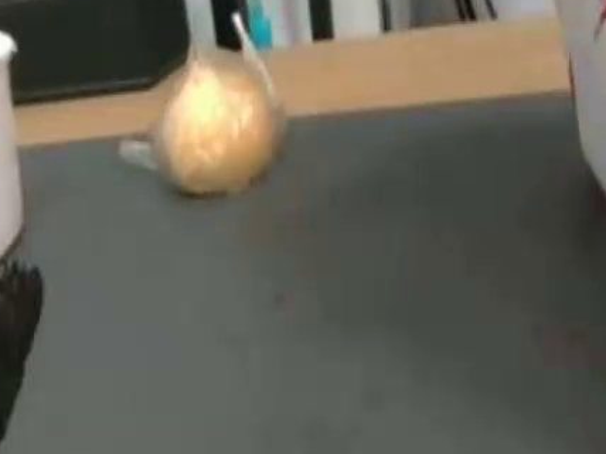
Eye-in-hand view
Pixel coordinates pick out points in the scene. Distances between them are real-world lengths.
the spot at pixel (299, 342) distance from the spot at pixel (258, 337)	0.021 meters
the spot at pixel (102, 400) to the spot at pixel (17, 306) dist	0.195 meters
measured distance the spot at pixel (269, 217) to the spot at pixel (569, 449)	0.226 meters
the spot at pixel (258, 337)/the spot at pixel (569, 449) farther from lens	the spot at pixel (258, 337)
